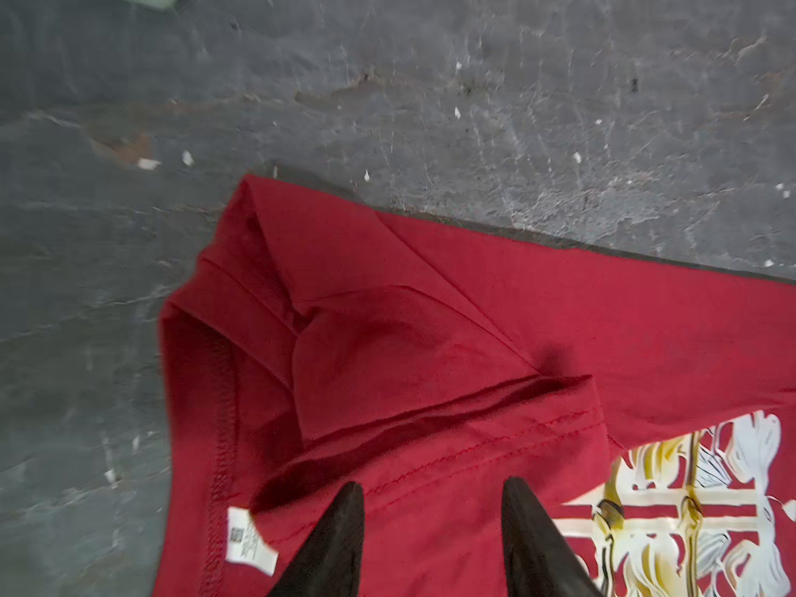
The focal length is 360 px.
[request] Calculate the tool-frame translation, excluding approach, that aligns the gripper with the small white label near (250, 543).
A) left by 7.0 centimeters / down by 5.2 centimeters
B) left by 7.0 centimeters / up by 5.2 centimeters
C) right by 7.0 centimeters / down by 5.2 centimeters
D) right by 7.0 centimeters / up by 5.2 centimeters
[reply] A
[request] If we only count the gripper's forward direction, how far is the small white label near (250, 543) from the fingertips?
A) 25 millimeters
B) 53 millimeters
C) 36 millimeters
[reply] A
